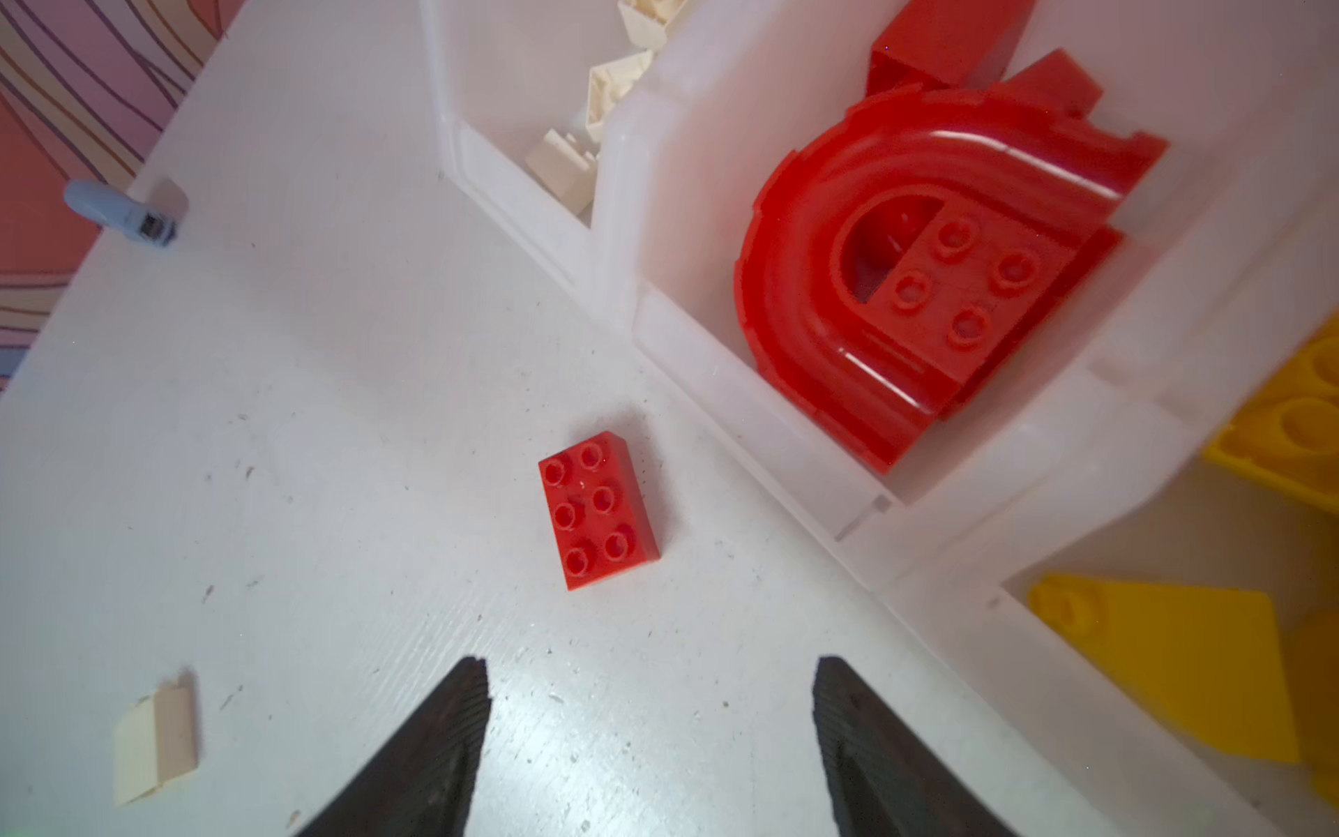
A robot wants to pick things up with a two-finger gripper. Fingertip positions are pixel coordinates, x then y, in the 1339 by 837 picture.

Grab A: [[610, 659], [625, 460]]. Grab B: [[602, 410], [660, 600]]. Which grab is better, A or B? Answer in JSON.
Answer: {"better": "B", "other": "finger_hits_object"}

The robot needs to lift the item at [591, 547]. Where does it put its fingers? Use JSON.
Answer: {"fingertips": [[547, 535], [666, 483]]}

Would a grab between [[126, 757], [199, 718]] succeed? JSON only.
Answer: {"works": true}

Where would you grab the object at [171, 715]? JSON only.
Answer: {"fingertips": [[142, 820], [173, 658]]}

